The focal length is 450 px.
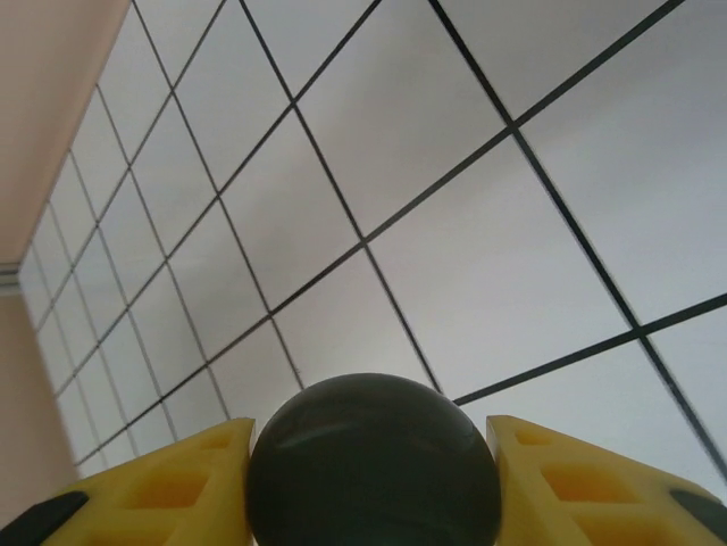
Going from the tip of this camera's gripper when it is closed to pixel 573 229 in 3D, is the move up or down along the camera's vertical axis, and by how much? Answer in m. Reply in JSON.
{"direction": "up", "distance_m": 0.055}

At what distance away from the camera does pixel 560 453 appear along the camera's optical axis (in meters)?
0.07

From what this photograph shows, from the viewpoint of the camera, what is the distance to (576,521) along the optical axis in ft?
0.18

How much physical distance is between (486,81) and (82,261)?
1.624 ft

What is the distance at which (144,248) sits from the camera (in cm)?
41.7

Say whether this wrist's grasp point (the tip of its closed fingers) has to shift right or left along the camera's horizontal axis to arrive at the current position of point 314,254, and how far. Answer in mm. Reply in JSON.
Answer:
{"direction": "left", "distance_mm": 33}

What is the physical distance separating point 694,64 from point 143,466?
0.20 meters

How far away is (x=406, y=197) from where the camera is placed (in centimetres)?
23.5

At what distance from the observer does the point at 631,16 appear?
0.17 meters

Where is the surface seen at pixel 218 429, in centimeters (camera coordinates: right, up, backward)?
(-2.8, -2.9, -8.5)

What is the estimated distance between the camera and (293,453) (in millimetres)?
80

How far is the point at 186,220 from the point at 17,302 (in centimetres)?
54.9

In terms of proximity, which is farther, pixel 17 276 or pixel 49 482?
pixel 17 276

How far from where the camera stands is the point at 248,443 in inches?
3.20

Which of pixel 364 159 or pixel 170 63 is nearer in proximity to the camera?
pixel 364 159

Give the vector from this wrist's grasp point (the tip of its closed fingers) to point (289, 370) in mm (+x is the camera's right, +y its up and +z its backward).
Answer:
(-53, -30, -218)

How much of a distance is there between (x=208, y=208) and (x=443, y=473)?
0.31 metres

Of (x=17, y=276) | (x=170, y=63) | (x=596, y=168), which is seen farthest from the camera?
(x=17, y=276)

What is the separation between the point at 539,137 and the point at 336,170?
0.12 metres

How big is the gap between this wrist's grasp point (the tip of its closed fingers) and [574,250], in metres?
0.14

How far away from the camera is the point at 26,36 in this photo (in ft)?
1.32

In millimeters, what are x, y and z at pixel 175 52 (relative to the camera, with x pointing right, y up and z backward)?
(-147, 176, -348)

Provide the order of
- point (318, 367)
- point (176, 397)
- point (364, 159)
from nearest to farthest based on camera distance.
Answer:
point (364, 159) → point (318, 367) → point (176, 397)

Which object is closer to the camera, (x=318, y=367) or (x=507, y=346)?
(x=507, y=346)

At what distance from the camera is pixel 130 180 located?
1.370 ft

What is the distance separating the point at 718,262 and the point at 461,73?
0.13 m

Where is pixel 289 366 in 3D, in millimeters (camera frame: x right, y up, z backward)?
(-51, -61, -310)
